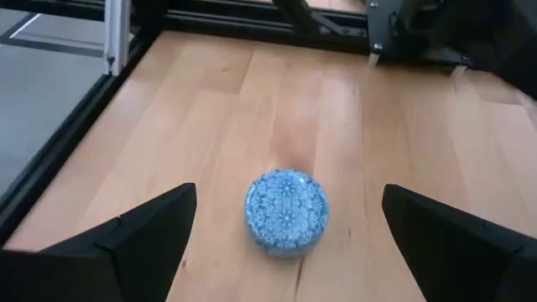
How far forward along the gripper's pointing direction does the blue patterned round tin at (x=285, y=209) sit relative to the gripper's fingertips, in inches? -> 2.8 inches
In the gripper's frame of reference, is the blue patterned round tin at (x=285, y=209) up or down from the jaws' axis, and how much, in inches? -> down by 2.0 inches
